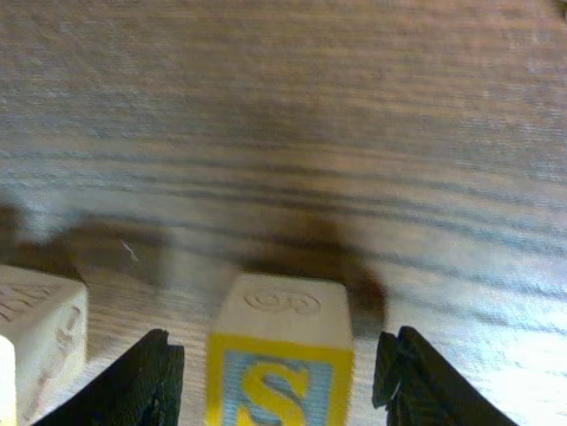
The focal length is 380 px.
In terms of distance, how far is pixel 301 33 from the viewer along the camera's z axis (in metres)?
0.090

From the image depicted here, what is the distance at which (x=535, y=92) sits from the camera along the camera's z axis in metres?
0.089

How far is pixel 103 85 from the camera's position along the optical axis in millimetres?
97

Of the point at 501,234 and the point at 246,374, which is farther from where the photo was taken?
the point at 501,234

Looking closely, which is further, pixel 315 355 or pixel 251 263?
pixel 251 263

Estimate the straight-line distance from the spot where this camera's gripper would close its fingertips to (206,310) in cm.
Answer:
2.3

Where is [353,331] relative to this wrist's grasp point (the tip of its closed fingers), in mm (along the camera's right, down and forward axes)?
(26, -2, 13)

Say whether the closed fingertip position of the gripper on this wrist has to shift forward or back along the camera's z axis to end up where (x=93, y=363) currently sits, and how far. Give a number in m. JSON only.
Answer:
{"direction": "forward", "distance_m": 0.024}

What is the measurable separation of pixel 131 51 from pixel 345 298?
0.271 feet

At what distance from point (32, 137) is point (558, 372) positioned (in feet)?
0.511

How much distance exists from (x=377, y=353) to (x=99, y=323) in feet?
0.271

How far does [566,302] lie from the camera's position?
0.330 feet

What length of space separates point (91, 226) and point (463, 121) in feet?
0.333

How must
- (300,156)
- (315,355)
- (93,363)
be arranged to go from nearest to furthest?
1. (315,355)
2. (300,156)
3. (93,363)

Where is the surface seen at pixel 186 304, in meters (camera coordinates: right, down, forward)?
(-0.029, 0.027, 0.110)

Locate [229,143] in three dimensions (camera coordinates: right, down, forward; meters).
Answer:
(-0.014, -0.018, 0.098)

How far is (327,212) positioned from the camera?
0.100 m

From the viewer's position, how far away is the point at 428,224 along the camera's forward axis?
0.099 metres

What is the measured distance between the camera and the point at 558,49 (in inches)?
3.41

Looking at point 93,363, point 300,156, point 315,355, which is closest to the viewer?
point 315,355

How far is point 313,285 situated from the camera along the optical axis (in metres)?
0.101

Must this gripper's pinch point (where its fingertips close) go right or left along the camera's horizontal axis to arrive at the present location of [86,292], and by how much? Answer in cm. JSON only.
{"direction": "left", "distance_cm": 5.3}

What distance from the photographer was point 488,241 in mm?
98

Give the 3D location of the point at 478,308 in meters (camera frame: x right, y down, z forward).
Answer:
(0.051, 0.025, 0.103)

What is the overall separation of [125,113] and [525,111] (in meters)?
0.097

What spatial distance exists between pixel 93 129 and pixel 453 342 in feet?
0.369
